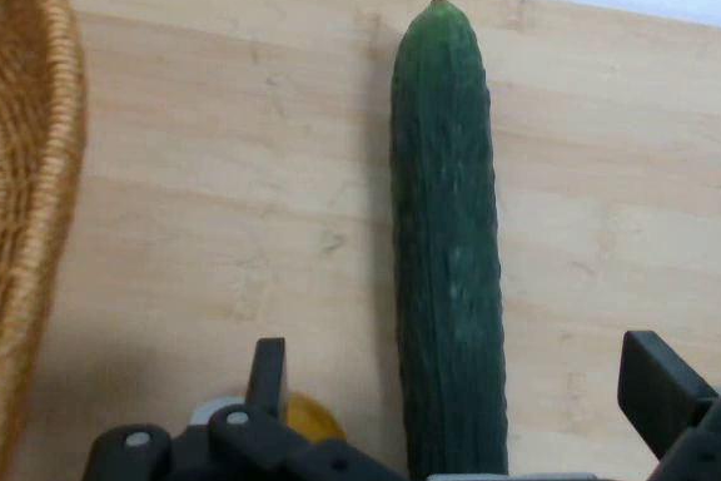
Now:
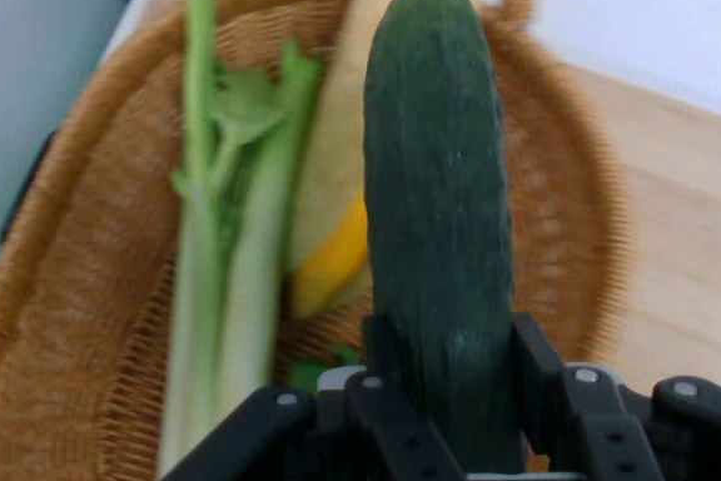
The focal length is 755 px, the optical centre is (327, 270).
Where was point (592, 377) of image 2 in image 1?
moved
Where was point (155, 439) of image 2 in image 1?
out of view
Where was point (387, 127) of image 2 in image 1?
moved
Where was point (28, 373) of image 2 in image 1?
out of view
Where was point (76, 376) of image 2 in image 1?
out of view
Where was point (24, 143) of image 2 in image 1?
out of view
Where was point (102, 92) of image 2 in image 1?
out of view
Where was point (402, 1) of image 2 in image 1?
moved
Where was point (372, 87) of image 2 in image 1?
moved
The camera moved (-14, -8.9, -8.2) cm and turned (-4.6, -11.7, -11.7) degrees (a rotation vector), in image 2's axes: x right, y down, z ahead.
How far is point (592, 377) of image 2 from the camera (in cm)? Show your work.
In image 1: it moved, so can't triangulate
Depth ≈ 14.6 cm
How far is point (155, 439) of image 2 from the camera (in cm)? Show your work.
In image 1: out of view, so can't triangulate
Depth ≈ 39.6 cm
